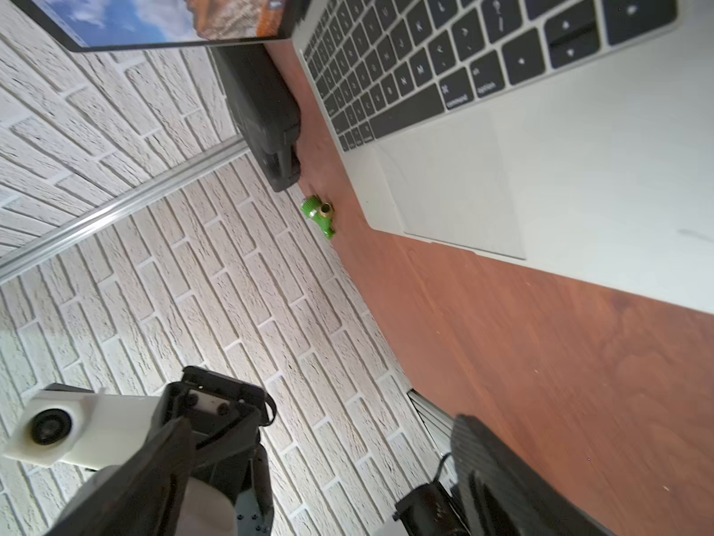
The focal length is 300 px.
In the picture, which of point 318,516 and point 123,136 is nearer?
point 123,136

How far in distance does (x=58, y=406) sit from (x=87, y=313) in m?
0.626

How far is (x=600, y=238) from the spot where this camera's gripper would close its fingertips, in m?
0.138

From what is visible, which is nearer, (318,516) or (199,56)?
(199,56)

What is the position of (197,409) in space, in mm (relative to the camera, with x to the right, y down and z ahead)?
(-108, 88, 192)

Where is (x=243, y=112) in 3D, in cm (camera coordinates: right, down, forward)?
(-18.6, -23.5, 46.7)

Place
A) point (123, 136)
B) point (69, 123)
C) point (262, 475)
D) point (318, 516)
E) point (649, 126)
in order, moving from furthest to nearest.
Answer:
point (318, 516)
point (123, 136)
point (69, 123)
point (262, 475)
point (649, 126)

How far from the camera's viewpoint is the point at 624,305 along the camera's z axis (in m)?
0.153

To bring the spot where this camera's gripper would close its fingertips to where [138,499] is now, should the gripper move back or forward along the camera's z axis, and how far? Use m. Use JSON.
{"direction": "back", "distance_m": 0.033}

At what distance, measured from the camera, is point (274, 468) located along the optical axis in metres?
0.680

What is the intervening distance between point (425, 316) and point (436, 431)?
41.5 cm

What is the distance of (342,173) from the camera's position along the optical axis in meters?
0.384

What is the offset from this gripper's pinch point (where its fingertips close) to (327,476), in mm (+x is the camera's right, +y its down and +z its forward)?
(-63, 406, 611)

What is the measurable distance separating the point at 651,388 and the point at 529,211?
100 mm

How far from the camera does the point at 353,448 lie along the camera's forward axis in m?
0.725

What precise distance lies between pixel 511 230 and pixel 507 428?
9.91 inches

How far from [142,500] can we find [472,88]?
0.191 m

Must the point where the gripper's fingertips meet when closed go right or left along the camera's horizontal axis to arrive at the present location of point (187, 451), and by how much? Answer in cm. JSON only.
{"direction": "left", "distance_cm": 4.1}

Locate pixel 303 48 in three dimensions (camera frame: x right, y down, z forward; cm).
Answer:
(-5.3, -19.8, 28.4)

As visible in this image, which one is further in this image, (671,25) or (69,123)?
(69,123)

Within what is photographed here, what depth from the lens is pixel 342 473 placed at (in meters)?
0.713

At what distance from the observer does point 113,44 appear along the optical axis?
8.97 inches

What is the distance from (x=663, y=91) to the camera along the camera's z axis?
0.102m

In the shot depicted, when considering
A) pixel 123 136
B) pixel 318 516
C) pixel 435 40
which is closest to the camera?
pixel 435 40

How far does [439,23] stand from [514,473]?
0.171 metres

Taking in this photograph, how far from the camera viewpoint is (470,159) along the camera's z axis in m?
0.181

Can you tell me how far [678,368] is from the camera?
0.148 metres
